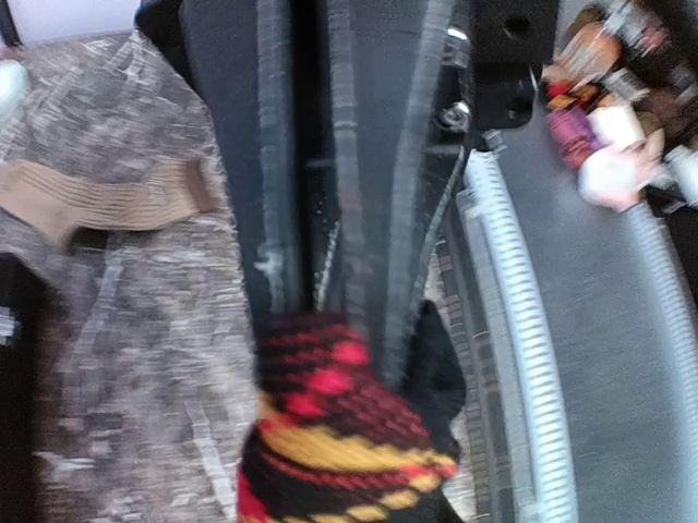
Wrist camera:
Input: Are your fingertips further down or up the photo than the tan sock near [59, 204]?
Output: down
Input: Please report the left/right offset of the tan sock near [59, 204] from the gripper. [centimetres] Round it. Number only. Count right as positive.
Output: -31
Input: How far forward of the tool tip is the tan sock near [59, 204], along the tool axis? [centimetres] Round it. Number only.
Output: 26
